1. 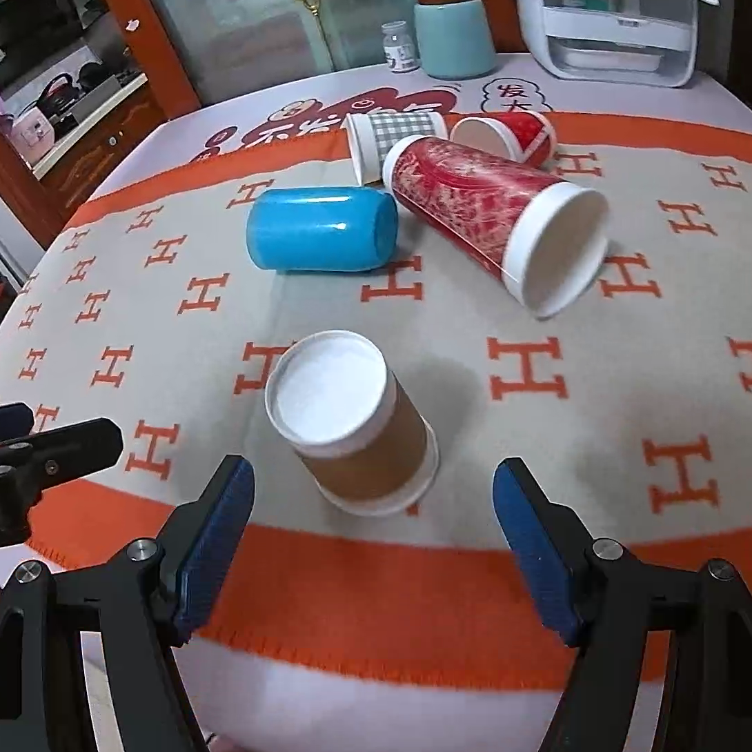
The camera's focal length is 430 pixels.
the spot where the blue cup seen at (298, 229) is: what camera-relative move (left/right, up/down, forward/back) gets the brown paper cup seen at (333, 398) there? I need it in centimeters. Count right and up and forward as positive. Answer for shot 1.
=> (-3.9, 11.5, 12.8)
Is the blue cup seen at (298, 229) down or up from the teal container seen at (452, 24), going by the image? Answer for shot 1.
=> down
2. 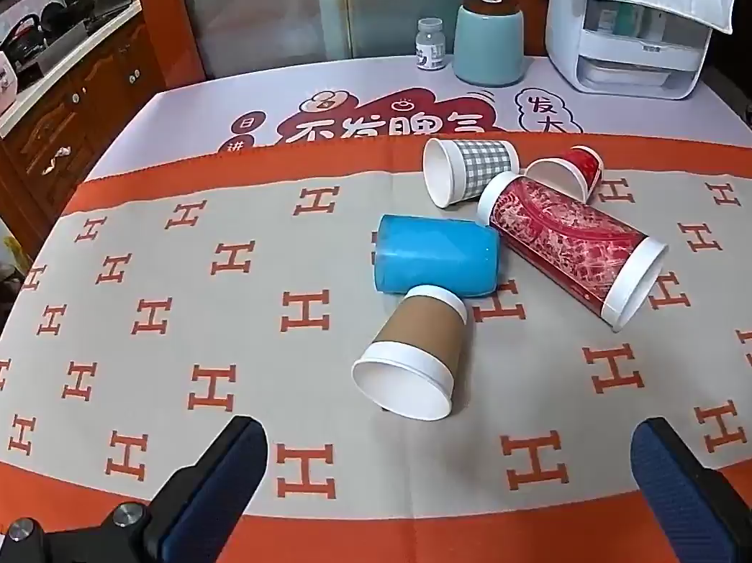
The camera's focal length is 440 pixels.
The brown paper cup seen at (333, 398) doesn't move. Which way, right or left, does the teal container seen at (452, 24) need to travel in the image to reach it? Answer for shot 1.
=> left
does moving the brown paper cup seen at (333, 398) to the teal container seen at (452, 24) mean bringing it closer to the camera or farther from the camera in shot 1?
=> farther
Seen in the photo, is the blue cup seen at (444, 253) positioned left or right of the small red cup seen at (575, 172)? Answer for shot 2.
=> left
